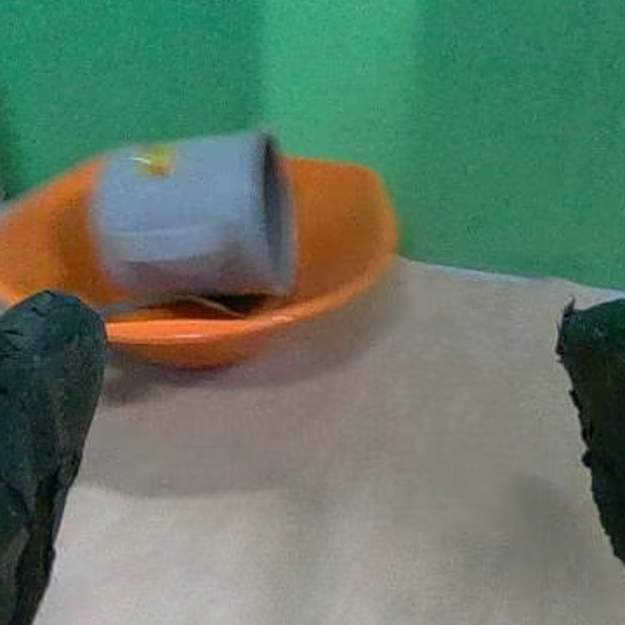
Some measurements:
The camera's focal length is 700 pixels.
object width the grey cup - 95 millimetres.
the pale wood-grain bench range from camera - 230 millimetres.
